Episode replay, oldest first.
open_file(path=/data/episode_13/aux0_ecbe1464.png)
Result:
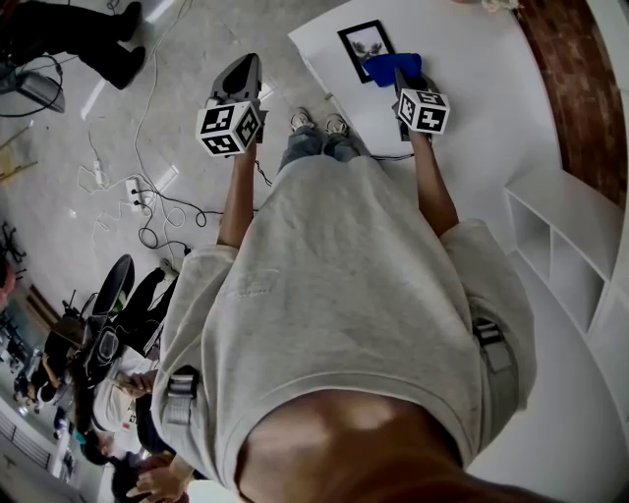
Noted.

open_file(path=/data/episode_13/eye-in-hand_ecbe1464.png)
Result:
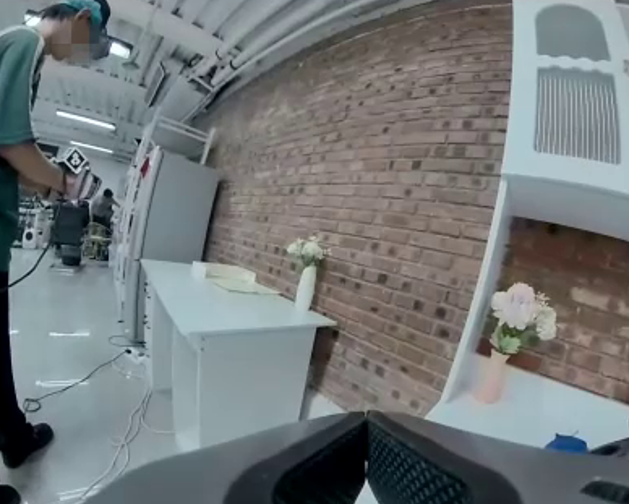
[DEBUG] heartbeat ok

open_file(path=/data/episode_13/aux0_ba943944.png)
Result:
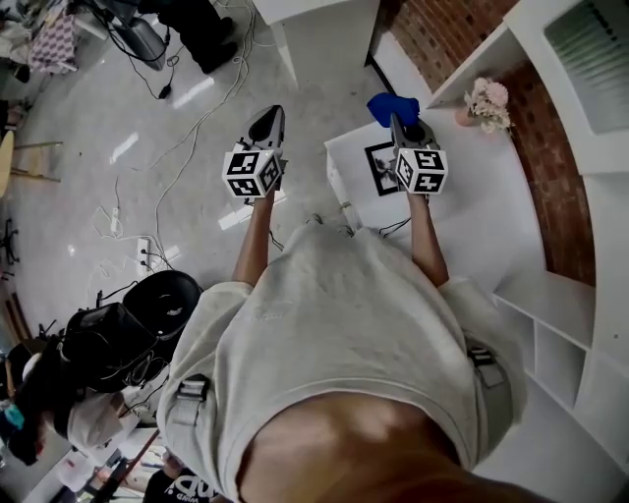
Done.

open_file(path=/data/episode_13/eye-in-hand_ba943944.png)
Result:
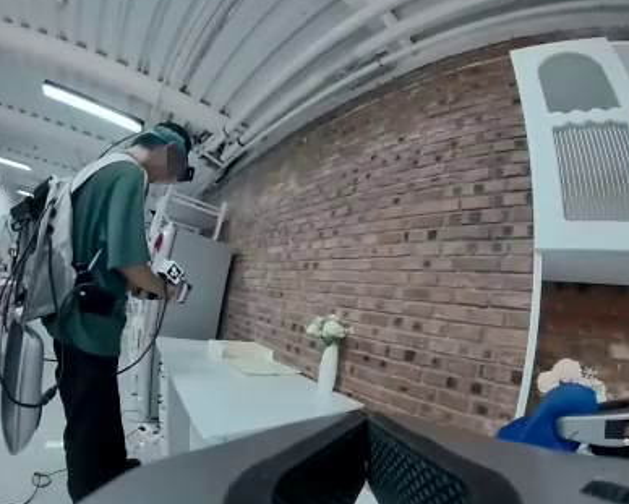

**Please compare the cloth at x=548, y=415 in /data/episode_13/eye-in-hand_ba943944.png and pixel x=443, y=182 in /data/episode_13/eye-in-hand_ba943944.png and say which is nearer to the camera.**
cloth at x=548, y=415 in /data/episode_13/eye-in-hand_ba943944.png

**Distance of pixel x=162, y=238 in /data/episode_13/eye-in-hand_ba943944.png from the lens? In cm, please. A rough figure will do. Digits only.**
184

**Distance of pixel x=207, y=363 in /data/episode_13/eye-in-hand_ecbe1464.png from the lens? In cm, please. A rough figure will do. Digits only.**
67

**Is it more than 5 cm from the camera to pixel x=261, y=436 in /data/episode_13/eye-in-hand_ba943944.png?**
Yes.

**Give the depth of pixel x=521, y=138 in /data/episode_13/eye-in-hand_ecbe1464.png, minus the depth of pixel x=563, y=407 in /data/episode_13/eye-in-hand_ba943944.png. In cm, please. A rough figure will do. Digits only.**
24

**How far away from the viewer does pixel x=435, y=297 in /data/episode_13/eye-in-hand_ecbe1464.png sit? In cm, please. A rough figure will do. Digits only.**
76

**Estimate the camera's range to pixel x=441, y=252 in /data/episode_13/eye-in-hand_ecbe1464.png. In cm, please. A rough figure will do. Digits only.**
77

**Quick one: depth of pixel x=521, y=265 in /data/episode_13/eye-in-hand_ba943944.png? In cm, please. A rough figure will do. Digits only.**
59

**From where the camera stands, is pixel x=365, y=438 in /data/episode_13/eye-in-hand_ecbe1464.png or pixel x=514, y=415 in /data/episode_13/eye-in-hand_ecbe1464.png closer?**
pixel x=365, y=438 in /data/episode_13/eye-in-hand_ecbe1464.png

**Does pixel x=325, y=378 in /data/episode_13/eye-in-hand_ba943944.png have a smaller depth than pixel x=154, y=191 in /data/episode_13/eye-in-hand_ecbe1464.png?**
Yes.

